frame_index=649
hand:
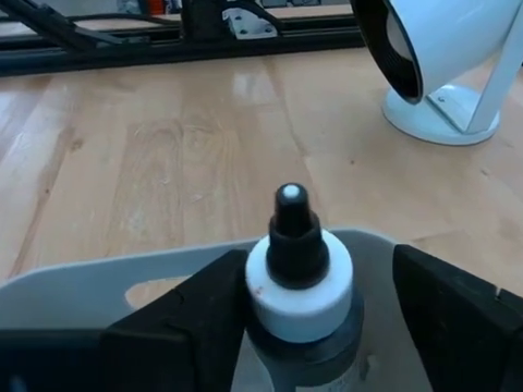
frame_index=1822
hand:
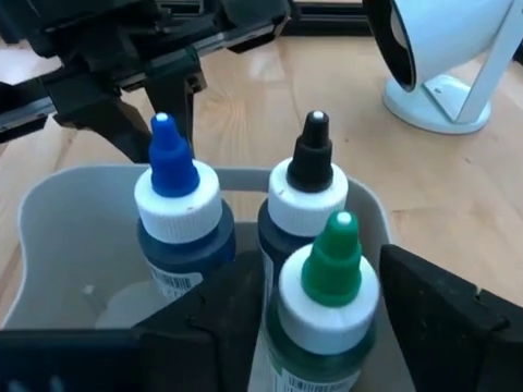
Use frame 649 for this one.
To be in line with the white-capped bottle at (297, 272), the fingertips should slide 0.9 centimeters to the left.
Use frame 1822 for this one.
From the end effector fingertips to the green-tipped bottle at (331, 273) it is 2.8 centimeters.
